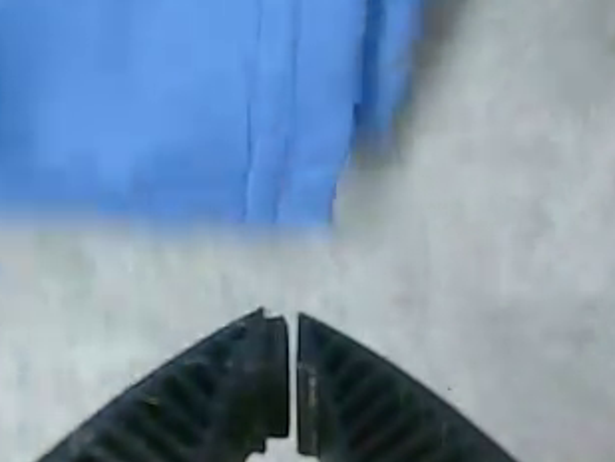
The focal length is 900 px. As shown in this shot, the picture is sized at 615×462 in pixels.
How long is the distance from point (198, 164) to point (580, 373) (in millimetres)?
102

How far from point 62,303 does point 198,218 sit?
4.1cm

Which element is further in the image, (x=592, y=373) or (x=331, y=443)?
(x=592, y=373)

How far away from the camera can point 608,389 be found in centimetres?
21.4

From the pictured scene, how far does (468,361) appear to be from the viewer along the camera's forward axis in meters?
0.214

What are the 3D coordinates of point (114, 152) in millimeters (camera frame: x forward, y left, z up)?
(197, 42, 17)

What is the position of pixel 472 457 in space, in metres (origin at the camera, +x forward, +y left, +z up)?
(0.102, -0.019, -0.026)

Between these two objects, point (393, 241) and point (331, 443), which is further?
point (393, 241)

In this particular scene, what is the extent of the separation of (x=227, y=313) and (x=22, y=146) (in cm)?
5.9

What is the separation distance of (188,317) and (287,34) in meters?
0.073

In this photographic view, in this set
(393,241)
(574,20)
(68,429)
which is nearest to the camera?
(574,20)

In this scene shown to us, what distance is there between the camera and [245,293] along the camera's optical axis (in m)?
0.211

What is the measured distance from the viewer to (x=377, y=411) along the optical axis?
0.113m

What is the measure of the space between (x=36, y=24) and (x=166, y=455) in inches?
4.42

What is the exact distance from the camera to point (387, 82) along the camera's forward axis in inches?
7.18

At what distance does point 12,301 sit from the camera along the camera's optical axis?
0.713ft

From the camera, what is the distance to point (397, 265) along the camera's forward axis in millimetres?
204

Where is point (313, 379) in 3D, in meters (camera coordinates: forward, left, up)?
(0.124, -0.001, -0.020)

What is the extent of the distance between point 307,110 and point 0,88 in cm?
6.5

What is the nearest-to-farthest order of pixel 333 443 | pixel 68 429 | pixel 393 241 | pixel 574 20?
pixel 333 443, pixel 574 20, pixel 393 241, pixel 68 429

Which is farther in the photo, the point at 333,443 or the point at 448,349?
the point at 448,349

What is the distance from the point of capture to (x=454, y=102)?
185mm

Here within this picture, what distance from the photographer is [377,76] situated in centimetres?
18.2
